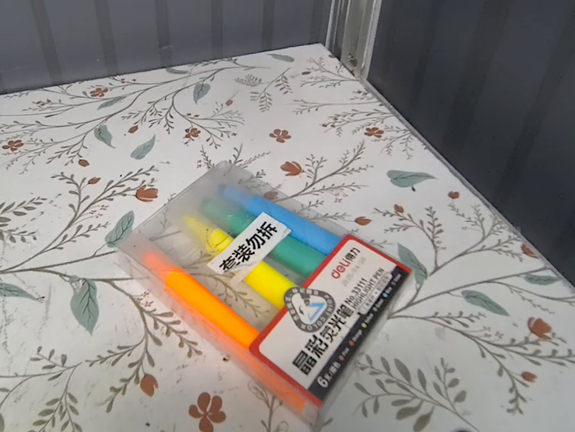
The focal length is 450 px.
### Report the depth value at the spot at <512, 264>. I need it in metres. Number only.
0.287

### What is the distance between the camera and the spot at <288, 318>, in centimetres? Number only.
22.7

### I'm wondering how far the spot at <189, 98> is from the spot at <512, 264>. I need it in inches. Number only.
10.7

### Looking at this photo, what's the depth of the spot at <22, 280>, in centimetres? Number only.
24.6

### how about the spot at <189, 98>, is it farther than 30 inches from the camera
No

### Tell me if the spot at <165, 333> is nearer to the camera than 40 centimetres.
Yes

